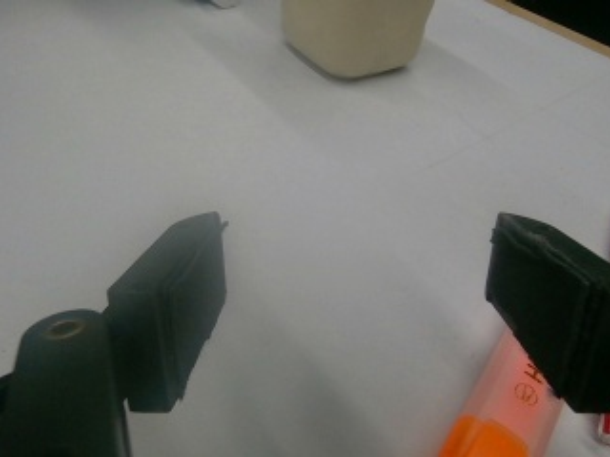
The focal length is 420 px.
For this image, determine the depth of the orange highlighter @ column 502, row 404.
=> 0.122 meters
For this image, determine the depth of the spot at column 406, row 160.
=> 0.224 meters
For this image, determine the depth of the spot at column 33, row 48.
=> 0.262 meters
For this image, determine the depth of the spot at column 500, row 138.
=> 0.250 meters
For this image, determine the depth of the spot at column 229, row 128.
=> 0.227 meters
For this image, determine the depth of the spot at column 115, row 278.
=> 0.156 meters
